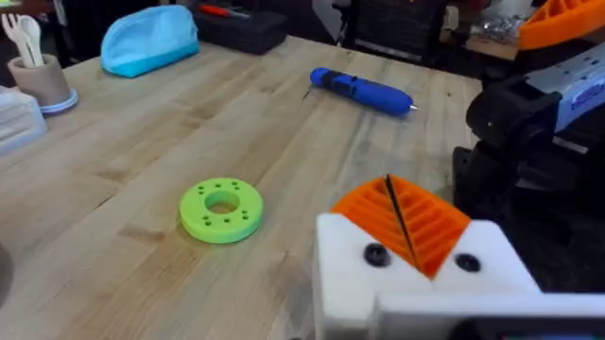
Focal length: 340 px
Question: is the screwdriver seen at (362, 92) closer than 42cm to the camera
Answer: No.

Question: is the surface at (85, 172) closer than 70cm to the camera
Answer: Yes.

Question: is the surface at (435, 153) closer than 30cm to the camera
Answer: No.

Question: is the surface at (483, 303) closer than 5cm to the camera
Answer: No.

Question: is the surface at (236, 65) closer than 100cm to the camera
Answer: Yes.

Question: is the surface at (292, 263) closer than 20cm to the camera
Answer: No.

